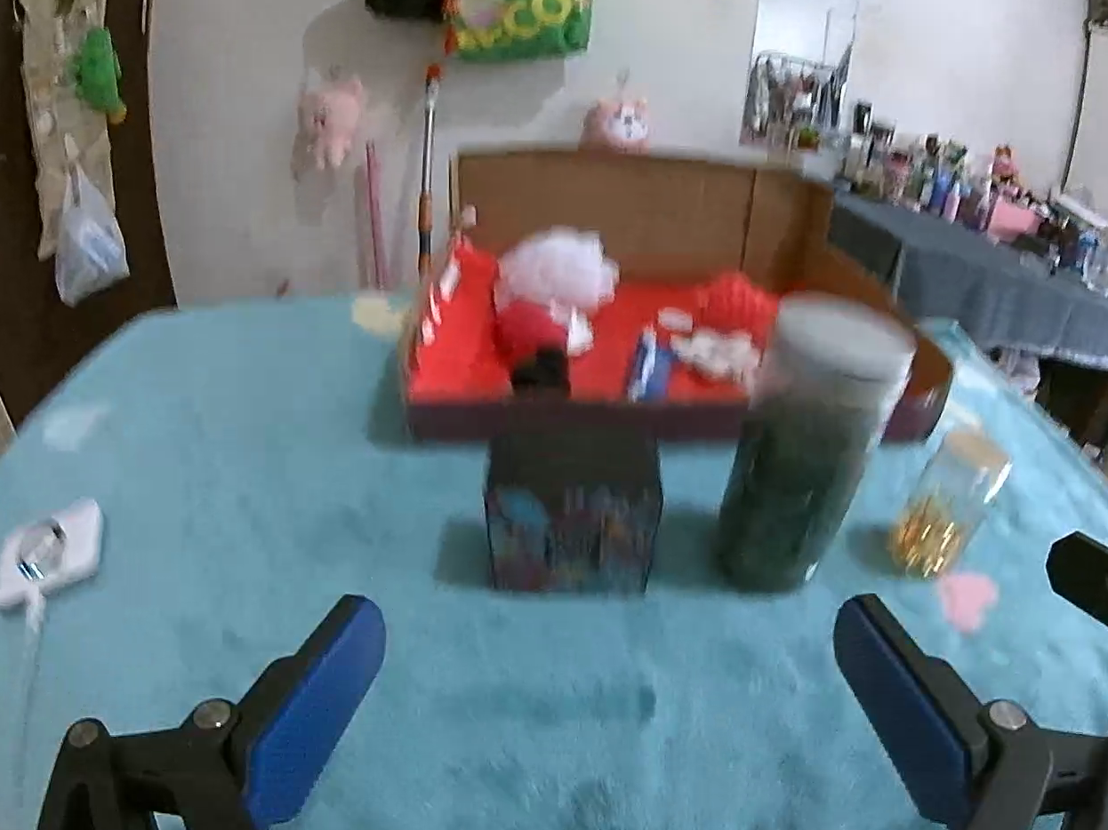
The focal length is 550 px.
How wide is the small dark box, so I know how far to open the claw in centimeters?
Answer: 6.8
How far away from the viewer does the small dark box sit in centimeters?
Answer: 20.3
